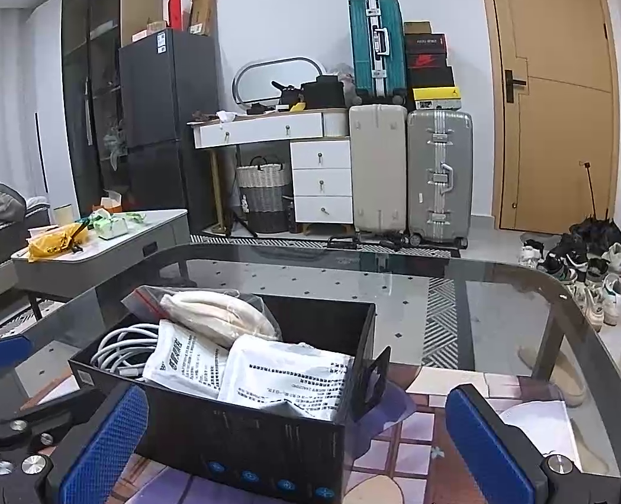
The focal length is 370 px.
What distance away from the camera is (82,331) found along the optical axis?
43.5 cm

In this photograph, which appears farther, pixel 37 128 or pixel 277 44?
pixel 37 128

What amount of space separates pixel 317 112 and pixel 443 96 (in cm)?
69.6

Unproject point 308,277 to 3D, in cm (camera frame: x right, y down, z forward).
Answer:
(-0.3, 4.3, 60.2)

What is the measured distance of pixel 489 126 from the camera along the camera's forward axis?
2.035 m

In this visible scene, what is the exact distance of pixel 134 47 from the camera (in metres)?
2.037

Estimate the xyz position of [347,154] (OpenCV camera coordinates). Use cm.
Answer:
(20.5, -53.5, 194.3)

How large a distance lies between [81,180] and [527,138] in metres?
3.404

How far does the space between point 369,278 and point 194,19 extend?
106.27 inches

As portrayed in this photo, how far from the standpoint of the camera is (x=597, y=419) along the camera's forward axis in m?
0.201

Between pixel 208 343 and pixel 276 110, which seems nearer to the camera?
pixel 208 343

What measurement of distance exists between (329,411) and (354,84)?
6.647 ft

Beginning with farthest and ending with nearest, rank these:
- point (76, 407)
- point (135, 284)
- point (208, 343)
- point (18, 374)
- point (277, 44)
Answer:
point (277, 44) > point (135, 284) > point (18, 374) > point (208, 343) > point (76, 407)

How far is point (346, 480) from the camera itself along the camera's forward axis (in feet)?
0.570

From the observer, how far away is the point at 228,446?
0.168 m

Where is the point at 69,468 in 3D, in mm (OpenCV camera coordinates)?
(-53, 46, 56)

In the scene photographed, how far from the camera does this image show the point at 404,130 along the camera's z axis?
1.785 metres

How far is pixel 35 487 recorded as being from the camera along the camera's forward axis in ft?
0.151

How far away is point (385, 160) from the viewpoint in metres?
1.873

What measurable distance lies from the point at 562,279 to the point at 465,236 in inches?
24.29

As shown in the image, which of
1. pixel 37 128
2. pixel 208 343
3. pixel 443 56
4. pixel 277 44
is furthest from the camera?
pixel 37 128

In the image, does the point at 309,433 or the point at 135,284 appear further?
the point at 135,284

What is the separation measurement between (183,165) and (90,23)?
5.377ft
